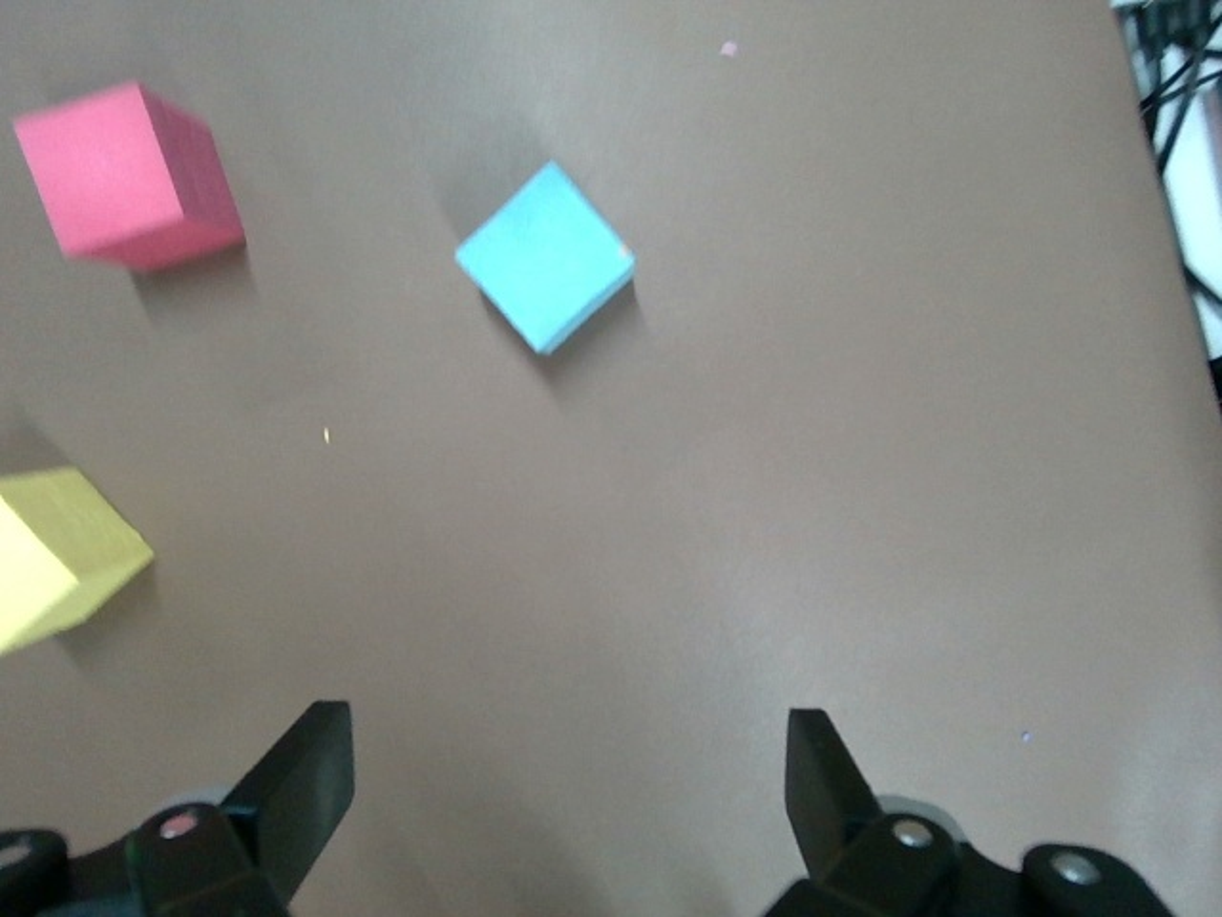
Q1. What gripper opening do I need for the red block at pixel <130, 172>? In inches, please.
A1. about 3.2 in

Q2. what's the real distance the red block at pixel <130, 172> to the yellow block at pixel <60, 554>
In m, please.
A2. about 0.183 m

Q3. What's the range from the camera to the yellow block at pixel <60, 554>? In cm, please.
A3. about 35.4 cm

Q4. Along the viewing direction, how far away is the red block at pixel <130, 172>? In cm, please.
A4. about 32.8 cm

